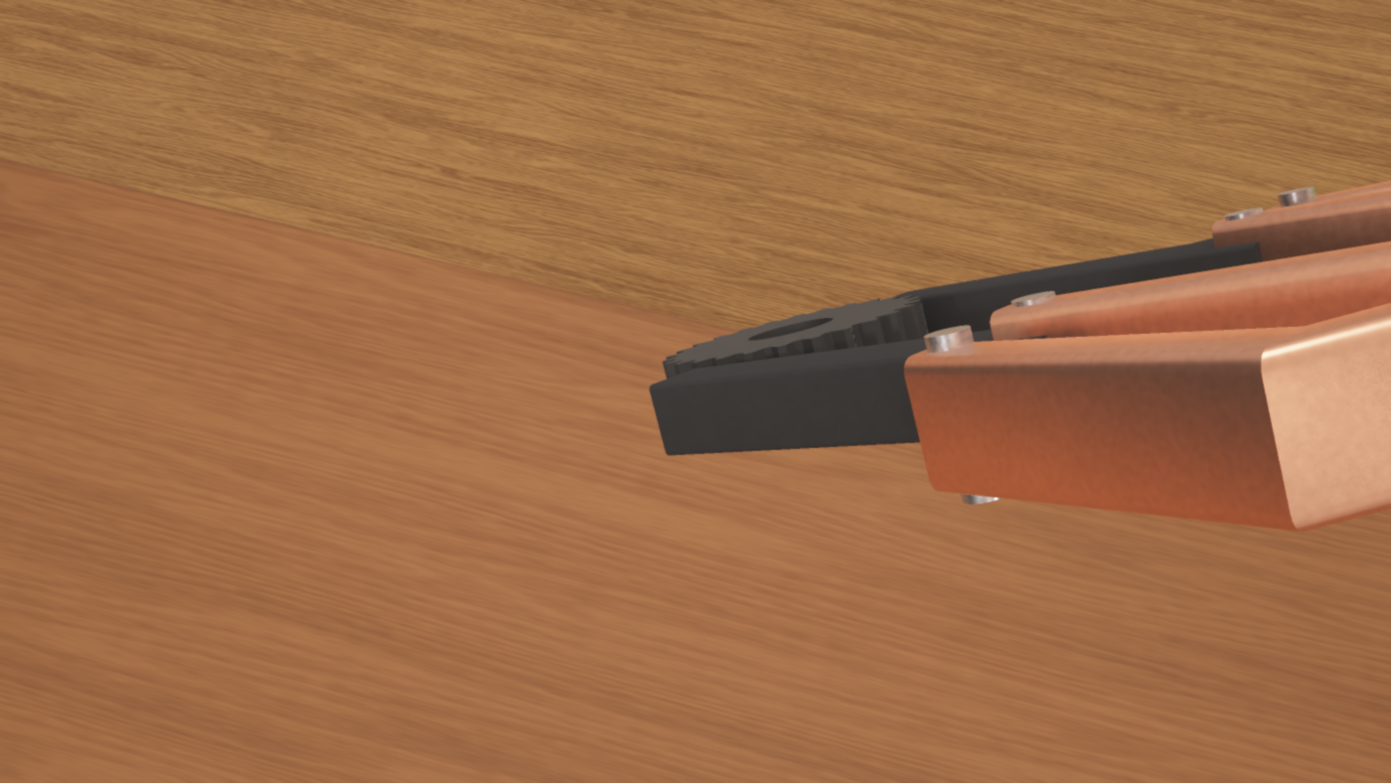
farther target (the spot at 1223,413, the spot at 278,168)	the spot at 278,168
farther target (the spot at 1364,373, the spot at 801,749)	the spot at 801,749
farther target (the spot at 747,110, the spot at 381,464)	the spot at 747,110
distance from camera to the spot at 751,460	47.0 centimetres
